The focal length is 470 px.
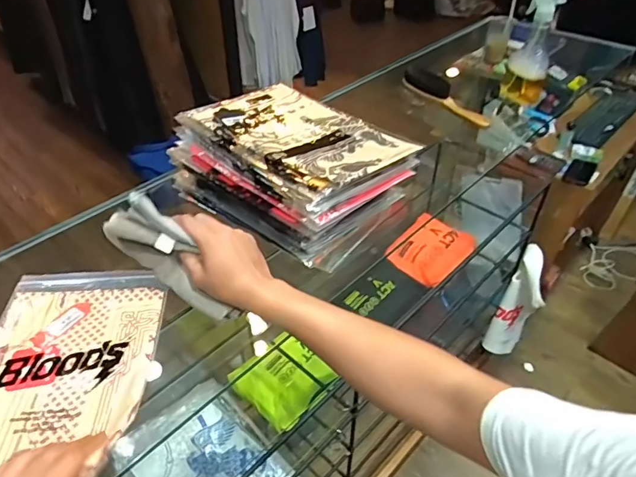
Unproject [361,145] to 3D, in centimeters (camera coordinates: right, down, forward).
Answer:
(6.1, -13.1, 67.1)

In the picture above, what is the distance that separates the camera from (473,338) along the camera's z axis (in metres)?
1.799

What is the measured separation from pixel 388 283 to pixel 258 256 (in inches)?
33.27

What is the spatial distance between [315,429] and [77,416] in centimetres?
88.1

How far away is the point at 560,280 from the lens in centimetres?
205.2

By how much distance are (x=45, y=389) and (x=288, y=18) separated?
2.624 metres

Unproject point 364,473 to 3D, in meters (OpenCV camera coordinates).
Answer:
(0.133, 0.682, 1.348)

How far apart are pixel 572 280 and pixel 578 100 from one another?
0.774m

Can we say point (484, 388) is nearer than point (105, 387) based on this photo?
Yes

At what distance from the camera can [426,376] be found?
1.517ft

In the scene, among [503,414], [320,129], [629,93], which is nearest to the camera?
[503,414]

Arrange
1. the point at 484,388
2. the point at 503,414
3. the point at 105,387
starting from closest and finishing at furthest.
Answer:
1. the point at 503,414
2. the point at 484,388
3. the point at 105,387

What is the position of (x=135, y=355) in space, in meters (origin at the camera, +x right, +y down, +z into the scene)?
(-0.206, 0.131, 0.515)

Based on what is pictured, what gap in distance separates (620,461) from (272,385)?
914 millimetres

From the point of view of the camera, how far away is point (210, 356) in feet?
3.761

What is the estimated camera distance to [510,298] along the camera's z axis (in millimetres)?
1519

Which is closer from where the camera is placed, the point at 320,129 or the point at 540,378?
the point at 320,129

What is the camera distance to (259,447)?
39.38 inches

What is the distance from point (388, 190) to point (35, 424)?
51.3cm

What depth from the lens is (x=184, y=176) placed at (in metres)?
0.747

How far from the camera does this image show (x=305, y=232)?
1.909 ft

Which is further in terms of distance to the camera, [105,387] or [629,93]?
[629,93]

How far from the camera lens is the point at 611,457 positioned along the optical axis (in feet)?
0.934
